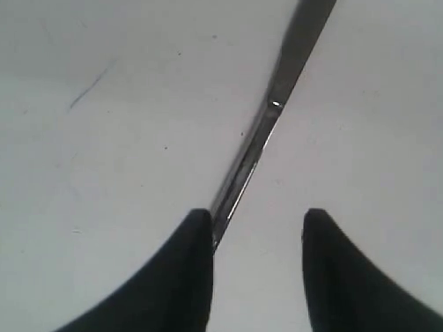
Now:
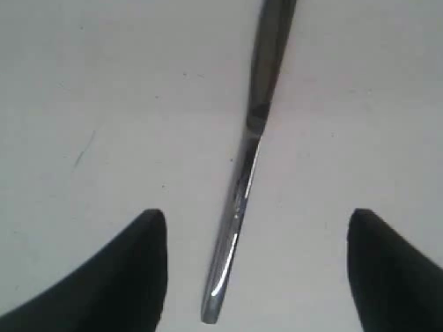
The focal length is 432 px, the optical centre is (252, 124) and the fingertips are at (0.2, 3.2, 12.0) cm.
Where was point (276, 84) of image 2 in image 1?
[302, 71]
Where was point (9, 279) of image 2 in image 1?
out of view
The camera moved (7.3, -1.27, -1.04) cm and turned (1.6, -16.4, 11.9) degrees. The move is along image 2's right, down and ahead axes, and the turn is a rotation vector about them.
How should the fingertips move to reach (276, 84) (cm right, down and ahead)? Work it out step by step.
Match in image 1: (302, 71)
Lens distortion: small
Without the rotation = (302, 71) rotated by (-1.6, 16.4, -11.9) degrees = (422, 56)
Disparity in x = 422 - 276 = 146 px
Pixels from centre = 422 - 252 = 170 px
Depth = (focal length * move right - pixels from centre * move ahead) / disparity = (432 * 7.3 - 170 * (-1.04)) / 146 = (3153.6 - (-176.8)) / 146 = 3330.4 / 146 = 22.8 cm
Right of the camera = (x - centre x) * depth / focal length = (276 - 252) * 22.8 / 432 = 1.3 cm
Down from the camera = (y - centre y) * depth / focal length = (84 - 124) * 22.8 / 432 = -2.1 cm
From the fingertips = (right, down, depth) - fingertips = (1.3, -2.1, 22.8) - (0.2, 3.2, 12.0) = (1.1, -5.3, 10.8) cm
Would the fingertips close on that exact spot? no
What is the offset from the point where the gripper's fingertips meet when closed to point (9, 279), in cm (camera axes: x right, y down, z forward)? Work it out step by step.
Match in image 1: out of view, so can't triangulate
Depth ≈ 24.4 cm
Right of the camera ≈ -13.5 cm
Down from the camera ≈ 8.6 cm
From the fingertips = (right, down, depth) - fingertips = (-13.5, 8.6, 24.4) - (0.2, 3.2, 12.0) = (-13.7, 5.4, 12.4) cm
Would the fingertips close on that exact spot? no
